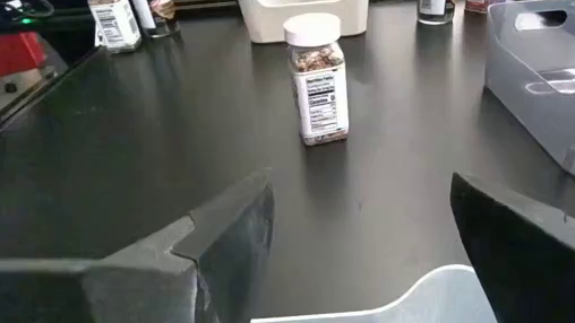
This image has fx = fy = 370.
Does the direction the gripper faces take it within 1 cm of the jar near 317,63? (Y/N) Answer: N
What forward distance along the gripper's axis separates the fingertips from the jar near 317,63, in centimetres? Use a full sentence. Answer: The axial distance from the jaws to the jar near 317,63 is 19.9 cm.
